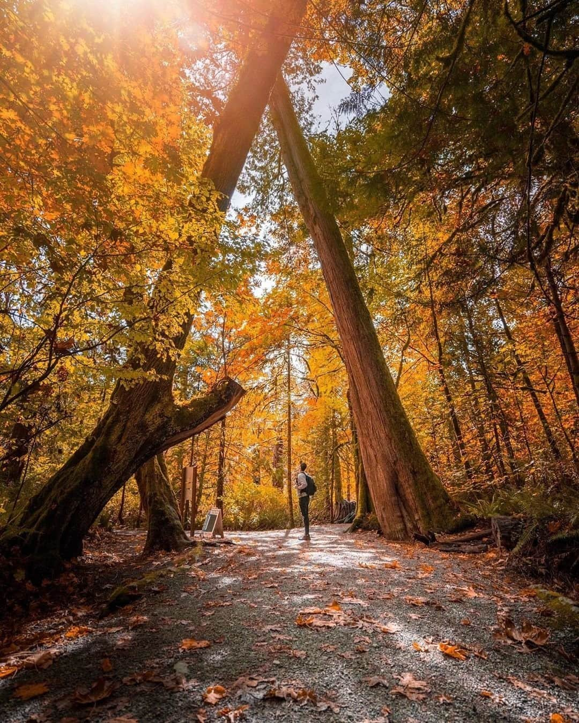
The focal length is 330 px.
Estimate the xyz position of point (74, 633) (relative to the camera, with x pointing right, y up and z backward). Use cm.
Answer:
(-165, -209, -255)

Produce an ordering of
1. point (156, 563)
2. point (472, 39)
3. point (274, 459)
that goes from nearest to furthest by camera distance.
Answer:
point (472, 39), point (156, 563), point (274, 459)

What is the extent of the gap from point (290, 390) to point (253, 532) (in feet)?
19.0

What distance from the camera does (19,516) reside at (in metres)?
4.22

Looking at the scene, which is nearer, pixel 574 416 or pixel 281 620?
pixel 281 620

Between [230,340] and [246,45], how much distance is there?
28.7ft

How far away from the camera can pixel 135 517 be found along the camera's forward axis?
1423 centimetres

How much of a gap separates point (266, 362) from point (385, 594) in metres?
9.60

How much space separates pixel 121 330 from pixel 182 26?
8.94 m

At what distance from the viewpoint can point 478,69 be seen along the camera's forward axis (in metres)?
3.10

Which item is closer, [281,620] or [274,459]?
[281,620]

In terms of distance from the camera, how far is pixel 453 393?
8102 mm

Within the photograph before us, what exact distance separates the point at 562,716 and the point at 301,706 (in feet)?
3.74

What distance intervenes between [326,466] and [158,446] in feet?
44.1

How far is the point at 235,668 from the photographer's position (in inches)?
73.8

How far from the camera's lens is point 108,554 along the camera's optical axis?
6.15 metres

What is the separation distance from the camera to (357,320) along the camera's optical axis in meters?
6.82

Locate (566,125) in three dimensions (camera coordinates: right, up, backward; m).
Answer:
(2.60, 2.22, -3.12)

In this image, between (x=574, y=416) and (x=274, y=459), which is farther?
(x=274, y=459)

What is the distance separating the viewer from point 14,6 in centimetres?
257

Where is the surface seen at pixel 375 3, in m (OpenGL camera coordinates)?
(1.05, 4.37, -4.05)

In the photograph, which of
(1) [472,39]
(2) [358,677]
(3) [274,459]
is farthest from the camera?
(3) [274,459]

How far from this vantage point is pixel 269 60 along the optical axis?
6.96 meters
